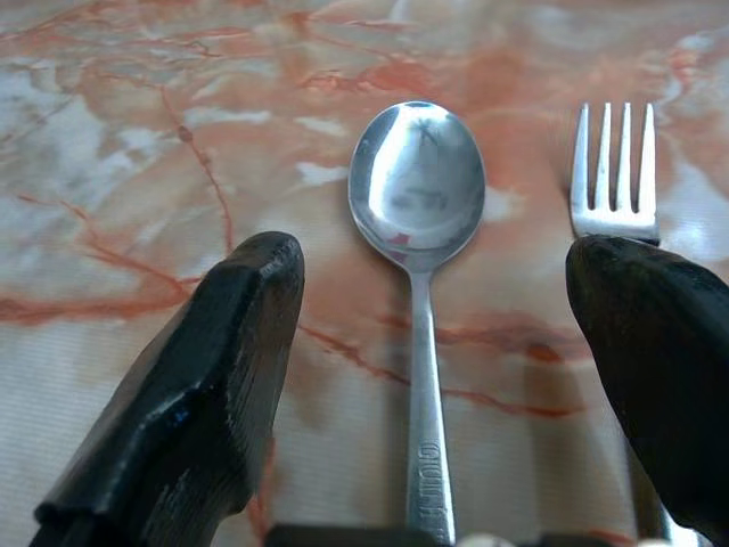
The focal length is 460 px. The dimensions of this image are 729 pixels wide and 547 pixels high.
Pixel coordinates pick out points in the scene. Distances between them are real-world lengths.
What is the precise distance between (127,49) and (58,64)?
3.1 cm

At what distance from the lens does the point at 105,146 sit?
168 millimetres

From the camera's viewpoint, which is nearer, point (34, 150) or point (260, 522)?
point (260, 522)

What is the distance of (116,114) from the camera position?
18.2cm

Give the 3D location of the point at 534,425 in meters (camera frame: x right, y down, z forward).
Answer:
(0.034, 0.032, 0.092)

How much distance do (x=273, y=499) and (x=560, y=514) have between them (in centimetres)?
5.2

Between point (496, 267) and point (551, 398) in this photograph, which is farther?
point (496, 267)

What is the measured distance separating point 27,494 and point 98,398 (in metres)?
0.021

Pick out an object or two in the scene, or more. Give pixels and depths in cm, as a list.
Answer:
- shiny steel spoon (418, 218): 11.9 cm
- steel fork (615, 221): 12.2 cm

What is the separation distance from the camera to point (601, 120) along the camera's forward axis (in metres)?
0.153

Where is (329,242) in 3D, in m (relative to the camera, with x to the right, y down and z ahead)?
(-0.010, -0.007, 0.129)

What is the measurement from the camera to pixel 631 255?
0.082 metres

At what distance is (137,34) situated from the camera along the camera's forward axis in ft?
0.752

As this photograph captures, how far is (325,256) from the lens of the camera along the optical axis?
0.411 feet

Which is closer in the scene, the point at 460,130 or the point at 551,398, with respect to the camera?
the point at 551,398

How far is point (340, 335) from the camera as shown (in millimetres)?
109

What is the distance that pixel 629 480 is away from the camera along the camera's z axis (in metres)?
0.083
